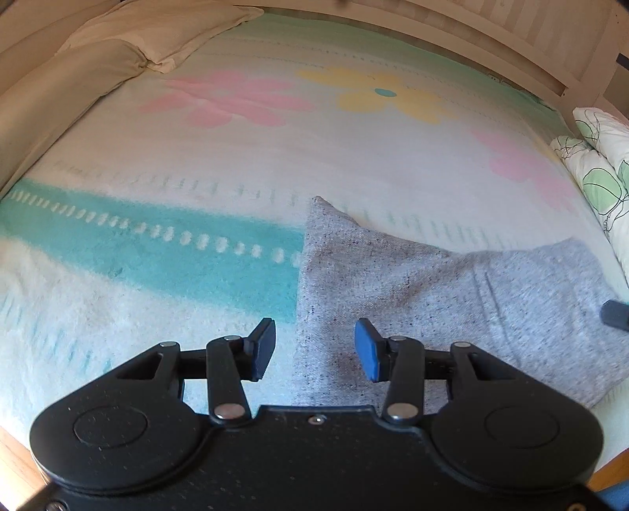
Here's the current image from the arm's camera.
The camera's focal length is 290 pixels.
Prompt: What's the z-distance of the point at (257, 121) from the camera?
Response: 379 millimeters

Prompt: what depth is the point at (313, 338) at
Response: 199 millimeters

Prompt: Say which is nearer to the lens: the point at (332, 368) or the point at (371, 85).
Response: the point at (332, 368)

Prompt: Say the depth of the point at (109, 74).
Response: 360 millimeters

